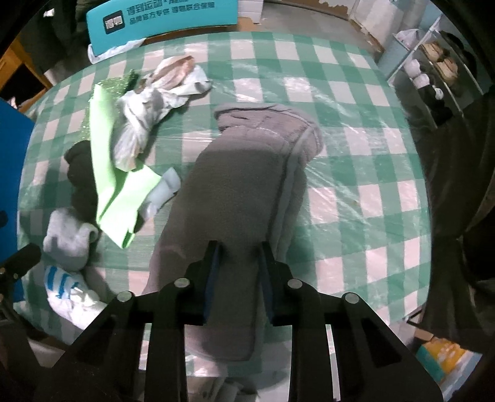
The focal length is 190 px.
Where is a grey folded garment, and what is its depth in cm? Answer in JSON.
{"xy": [247, 186], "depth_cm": 13.1}
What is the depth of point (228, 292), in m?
0.115
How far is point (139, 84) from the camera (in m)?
0.168
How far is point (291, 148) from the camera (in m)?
0.144
